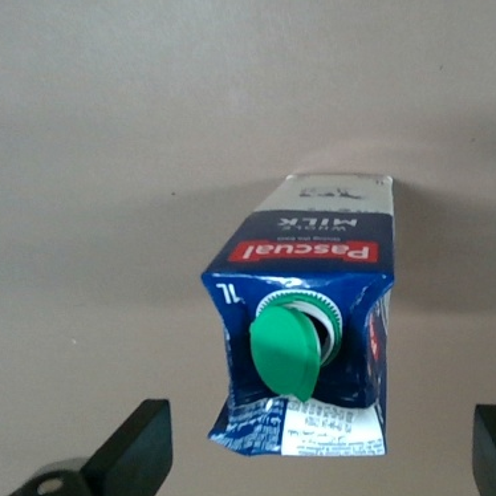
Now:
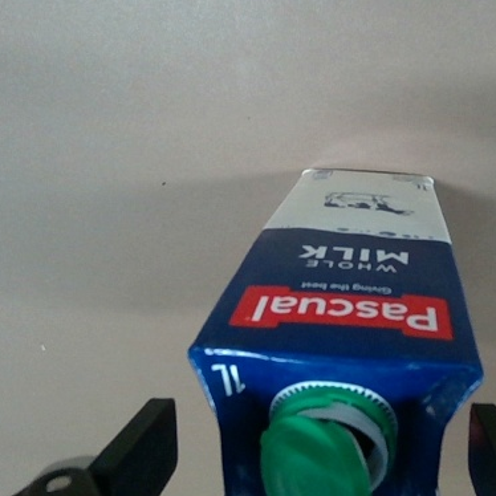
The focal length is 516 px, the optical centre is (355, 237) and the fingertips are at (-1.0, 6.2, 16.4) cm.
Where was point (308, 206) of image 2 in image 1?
[287, 196]
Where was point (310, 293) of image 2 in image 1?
[283, 243]
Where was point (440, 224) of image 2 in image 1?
[388, 204]
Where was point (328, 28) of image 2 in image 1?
[300, 62]
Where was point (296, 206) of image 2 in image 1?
[278, 197]
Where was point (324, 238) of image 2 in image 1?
[296, 214]
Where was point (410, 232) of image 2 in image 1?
[361, 208]
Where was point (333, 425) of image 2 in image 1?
[297, 312]
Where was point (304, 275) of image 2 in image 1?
[280, 233]
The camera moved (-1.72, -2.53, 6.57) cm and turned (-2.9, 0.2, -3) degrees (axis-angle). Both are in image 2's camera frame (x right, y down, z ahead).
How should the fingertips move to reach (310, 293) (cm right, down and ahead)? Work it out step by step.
Match in image 1: (283, 243)
Lens distortion: small
With the camera's turn undone = (283, 243) rotated by (2.9, -0.2, 3) degrees = (282, 213)
Shift in y = 213 - 293 = -80 px
Pixels from centre = 213 - 237 = -24 px
Depth = (focal length * move down - pixels from centre * move ahead) / shift = (516 * (-2.53) - (-24) * 6.57) / (-80) = (-1305.48 - (-157.68)) / (-80) = -1147.8 / (-80) = 14.3 cm
Right of the camera = (x - centre x) * depth / focal length = (310 - 355) * 14.3 / 516 = -1.2 cm
Down from the camera = (y - centre y) * depth / focal length = (293 - 237) * 14.3 / 516 = 1.6 cm
From the fingertips = (right, down, depth) - fingertips = (-1.2, 1.6, 14.3) - (-1.0, 6.2, 16.4) = (-0.2, -4.6, -2.1) cm
Would closing now pinch that exact spot? no
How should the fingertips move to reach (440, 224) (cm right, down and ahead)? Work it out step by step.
Match in image 1: (388, 204)
Lens distortion: small
With the camera's turn undone = (388, 204) rotated by (2.9, -0.2, 3) degrees = (389, 179)
Shift in x = 389 - 440 = -51 px
Pixels from centre = 389 - 355 = 34 px
Depth = (focal length * move right - pixels from centre * move ahead) / shift = (516 * (-1.72) - 34 * 6.57) / (-51) = (-887.52 - 223.38) / (-51) = -1110.9 / (-51) = 21.8 cm
Right of the camera = (x - centre x) * depth / focal length = (440 - 355) * 21.8 / 516 = 3.6 cm
Down from the camera = (y - centre y) * depth / focal length = (224 - 237) * 21.8 / 516 = -0.5 cm
From the fingertips = (right, down, depth) - fingertips = (3.6, -0.5, 21.8) - (-1.0, 6.2, 16.4) = (4.6, -6.7, 5.4) cm
Would closing now pinch that exact spot? no
